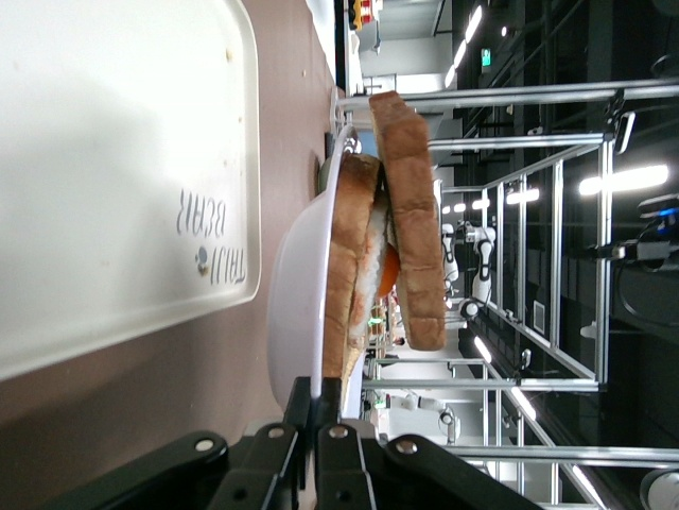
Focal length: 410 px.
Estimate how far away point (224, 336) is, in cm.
34.2
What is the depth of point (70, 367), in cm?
17.5
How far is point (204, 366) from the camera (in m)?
0.304
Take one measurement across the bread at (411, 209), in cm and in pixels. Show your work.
Actual size ~ 12.0 cm
Endpoints: (395, 92), (432, 350)
Size in pixels = sqrt((432 - 395)**2 + (350 - 92)**2) = 261 px
